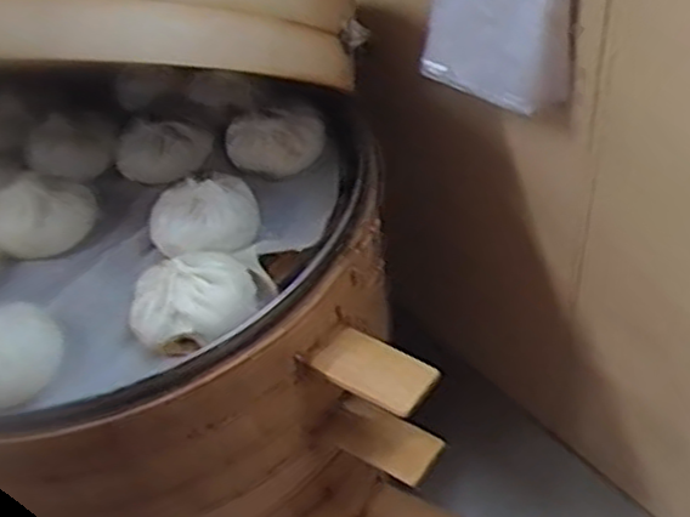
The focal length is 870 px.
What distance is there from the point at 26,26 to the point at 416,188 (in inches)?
14.67

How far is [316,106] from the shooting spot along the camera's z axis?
767 millimetres

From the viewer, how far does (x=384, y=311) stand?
900mm

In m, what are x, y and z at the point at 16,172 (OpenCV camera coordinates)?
(-0.270, -0.070, 0.725)

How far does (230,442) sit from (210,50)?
11.16 inches

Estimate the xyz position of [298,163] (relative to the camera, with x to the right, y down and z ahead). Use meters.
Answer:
(-0.041, -0.084, 0.774)

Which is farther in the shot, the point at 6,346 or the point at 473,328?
the point at 473,328

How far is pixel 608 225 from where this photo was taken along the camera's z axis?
725 millimetres

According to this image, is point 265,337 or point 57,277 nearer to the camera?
point 265,337

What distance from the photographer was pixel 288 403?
25.29 inches

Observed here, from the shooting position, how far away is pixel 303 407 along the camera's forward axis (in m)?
0.657

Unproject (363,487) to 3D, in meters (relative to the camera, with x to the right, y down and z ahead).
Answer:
(0.018, 0.215, 0.819)

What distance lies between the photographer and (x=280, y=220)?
2.552ft

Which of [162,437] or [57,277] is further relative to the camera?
[57,277]

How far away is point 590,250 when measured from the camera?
2.479ft

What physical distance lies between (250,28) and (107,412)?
283 millimetres

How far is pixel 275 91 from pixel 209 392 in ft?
0.948

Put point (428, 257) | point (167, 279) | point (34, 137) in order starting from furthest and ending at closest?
1. point (428, 257)
2. point (34, 137)
3. point (167, 279)

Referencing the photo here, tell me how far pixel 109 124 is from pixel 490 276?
0.384 metres

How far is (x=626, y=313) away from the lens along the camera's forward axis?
75.9 centimetres

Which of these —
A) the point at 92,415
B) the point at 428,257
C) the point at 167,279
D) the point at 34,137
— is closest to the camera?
the point at 92,415

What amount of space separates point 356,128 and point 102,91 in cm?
22.4

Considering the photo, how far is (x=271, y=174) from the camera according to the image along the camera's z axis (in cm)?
78.2
